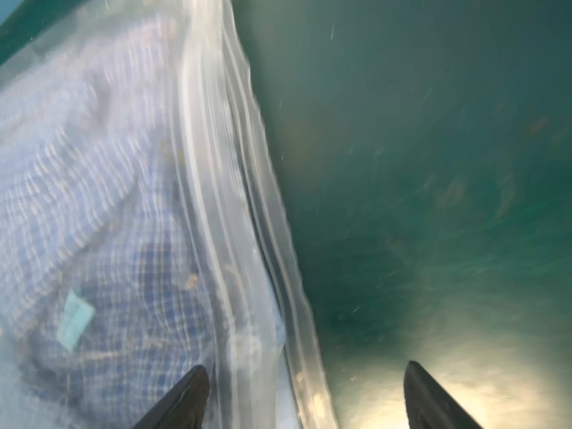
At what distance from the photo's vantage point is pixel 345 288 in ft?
0.44

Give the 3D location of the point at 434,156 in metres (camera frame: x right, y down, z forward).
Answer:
(0.079, -0.029, 0.122)

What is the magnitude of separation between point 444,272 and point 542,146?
0.241 feet

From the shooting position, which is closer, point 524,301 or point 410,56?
point 524,301

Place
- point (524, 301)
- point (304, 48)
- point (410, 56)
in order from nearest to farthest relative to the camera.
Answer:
point (524, 301) → point (410, 56) → point (304, 48)

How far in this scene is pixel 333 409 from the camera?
0.428ft

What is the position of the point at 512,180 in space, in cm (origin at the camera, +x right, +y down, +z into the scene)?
(11.2, -1.6, 10.9)

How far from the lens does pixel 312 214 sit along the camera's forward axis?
0.467 ft

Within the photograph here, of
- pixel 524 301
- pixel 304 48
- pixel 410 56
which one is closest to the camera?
pixel 524 301

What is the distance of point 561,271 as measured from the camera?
0.10 metres

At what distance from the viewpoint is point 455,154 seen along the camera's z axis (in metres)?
0.12

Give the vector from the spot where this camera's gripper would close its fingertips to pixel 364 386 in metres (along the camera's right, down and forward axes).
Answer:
(0.034, 0.036, 0.032)

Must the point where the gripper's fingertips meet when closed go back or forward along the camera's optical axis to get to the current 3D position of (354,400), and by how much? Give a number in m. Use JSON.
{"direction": "forward", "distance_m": 0.033}

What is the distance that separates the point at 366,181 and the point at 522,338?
0.335ft

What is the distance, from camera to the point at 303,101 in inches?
5.82

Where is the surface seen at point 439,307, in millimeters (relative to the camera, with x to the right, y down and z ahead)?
(79, 45, 116)

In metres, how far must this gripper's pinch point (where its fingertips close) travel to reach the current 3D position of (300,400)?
0.06

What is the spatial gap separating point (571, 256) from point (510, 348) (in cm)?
4.8

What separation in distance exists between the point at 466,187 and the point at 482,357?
0.258ft

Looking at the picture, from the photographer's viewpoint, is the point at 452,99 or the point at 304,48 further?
the point at 304,48

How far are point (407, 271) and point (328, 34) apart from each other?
0.14 meters

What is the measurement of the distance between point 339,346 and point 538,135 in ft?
0.47

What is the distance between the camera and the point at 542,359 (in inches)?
3.95

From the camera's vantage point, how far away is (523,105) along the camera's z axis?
0.11m

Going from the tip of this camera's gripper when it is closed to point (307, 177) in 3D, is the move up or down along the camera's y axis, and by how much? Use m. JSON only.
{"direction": "up", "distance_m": 0.072}

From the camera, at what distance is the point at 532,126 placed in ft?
0.35
